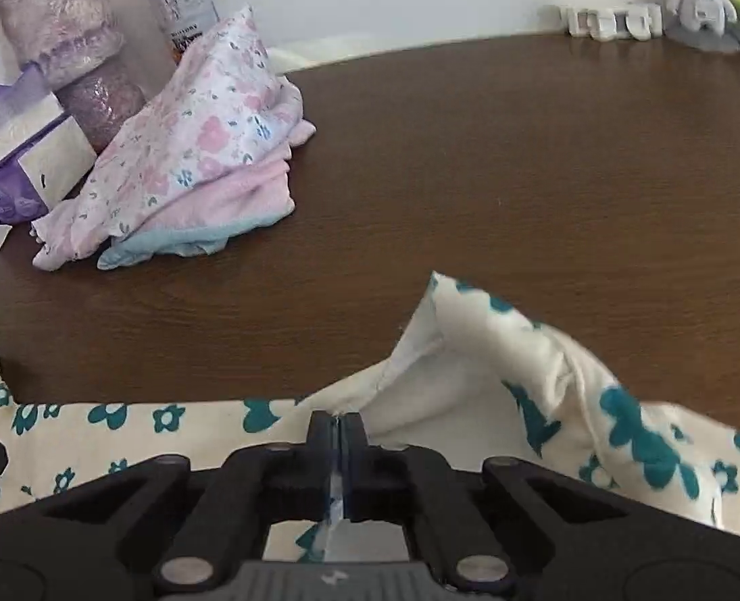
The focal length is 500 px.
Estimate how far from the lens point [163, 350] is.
24.2 cm.
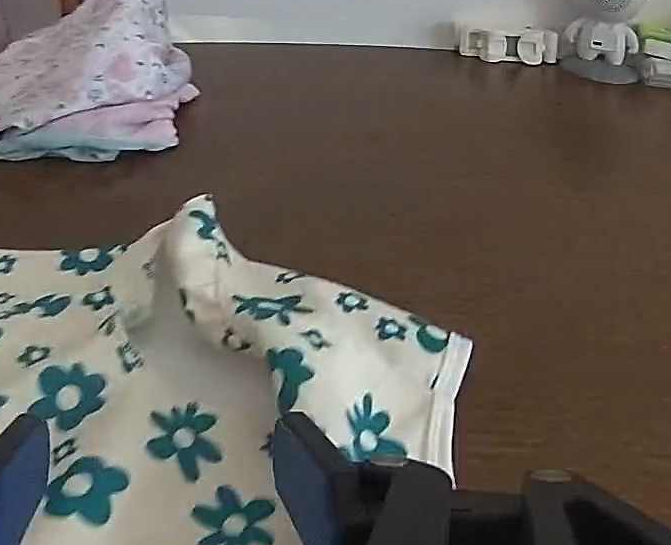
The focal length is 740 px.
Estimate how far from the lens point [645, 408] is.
30.7 cm.
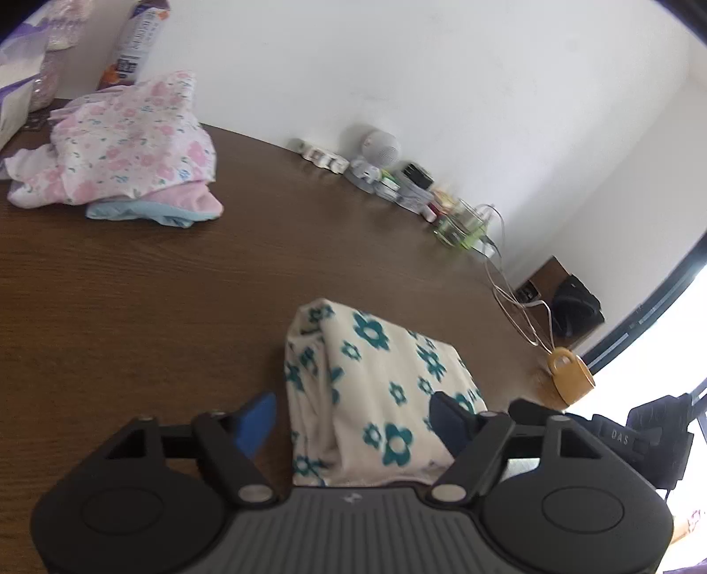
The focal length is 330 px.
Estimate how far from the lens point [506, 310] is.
73.8 cm.
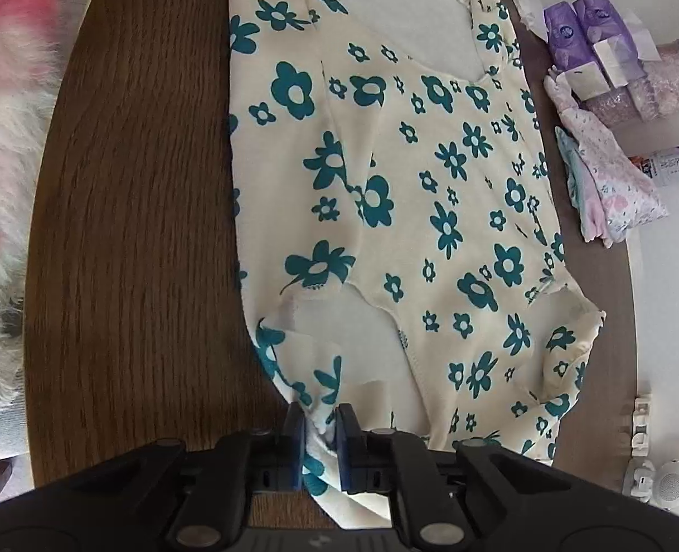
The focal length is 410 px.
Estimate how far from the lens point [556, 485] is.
6.5 cm.
